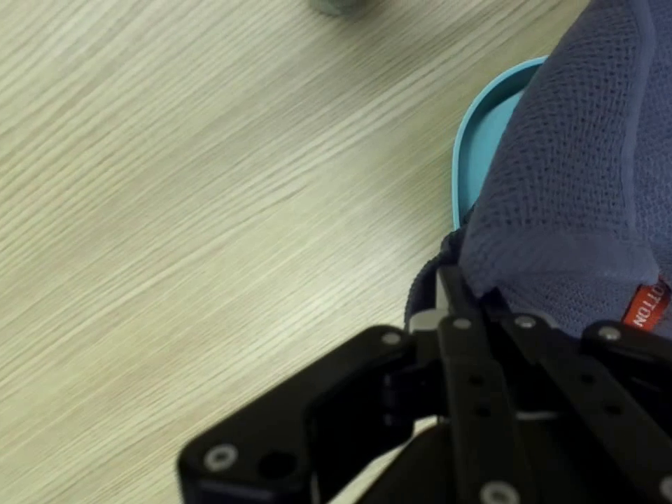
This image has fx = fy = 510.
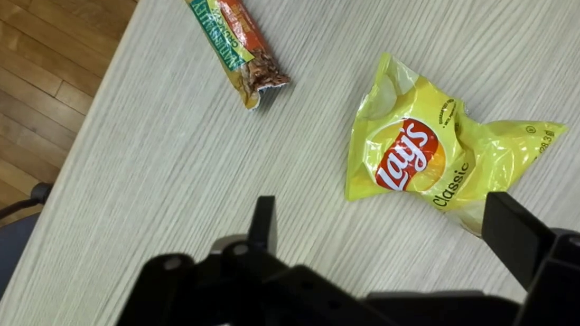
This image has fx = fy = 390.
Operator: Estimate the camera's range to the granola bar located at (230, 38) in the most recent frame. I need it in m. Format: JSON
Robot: {"value_m": 0.321}
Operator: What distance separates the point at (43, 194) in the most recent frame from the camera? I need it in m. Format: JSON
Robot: {"value_m": 1.127}
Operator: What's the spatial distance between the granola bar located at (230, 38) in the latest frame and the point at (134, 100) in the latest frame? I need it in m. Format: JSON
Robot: {"value_m": 0.112}
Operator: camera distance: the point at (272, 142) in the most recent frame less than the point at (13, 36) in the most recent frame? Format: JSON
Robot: {"value": true}
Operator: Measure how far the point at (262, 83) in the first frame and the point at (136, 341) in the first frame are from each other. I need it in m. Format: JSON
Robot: {"value_m": 0.218}
